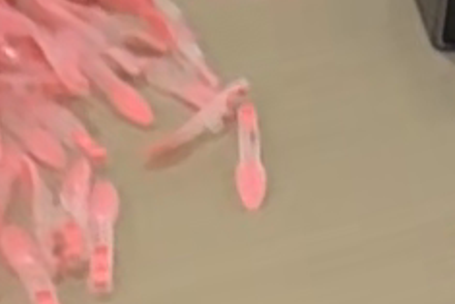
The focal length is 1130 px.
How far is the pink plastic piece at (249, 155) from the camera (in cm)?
58.6
